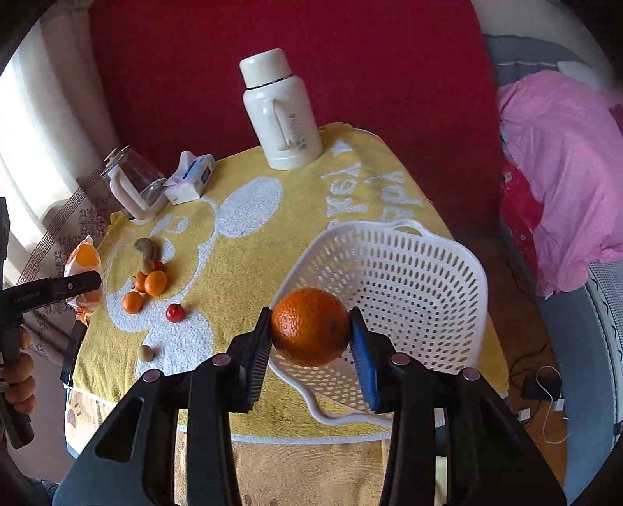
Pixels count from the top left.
How far off is the spot at pixel (159, 357) from whoever took this picture? Round it. Reply in plain English.
0.27 m from the camera.
How far off is the spot at pixel (433, 155) from whoever took this picture? Round it. Reply in plain English.
0.84 m from the camera.
How far off is the spot at pixel (302, 280) from whoever took this picture? Round it. Reply in plain English.
0.22 m from the camera.
How far off is the spot at pixel (409, 264) from whoever took this picture? Round it. Reply in plain English.
0.22 m from the camera.
How far off is the spot at pixel (121, 309) from whoever took this picture? Round it. Reply in plain English.
0.35 m from the camera.
How far off is the spot at pixel (247, 204) from whoever took this picture? Round it. Reply in plain English.
0.41 m from the camera.
